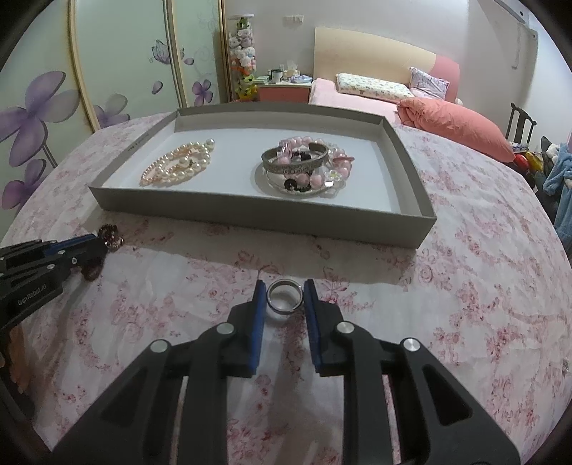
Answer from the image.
Measured from the camera, the spot at (205, 305) is 129 millimetres away.
Measured from the camera, the spot at (306, 89) is 1570 millimetres away.
Measured from the camera, the spot at (105, 299) is 124 millimetres away.
Measured from the camera, the spot at (373, 99) is 1368 millimetres away.
Measured from the camera, the spot at (242, 279) is 141 millimetres away.
Measured from the camera, the spot at (254, 90) is 1743 millimetres away.
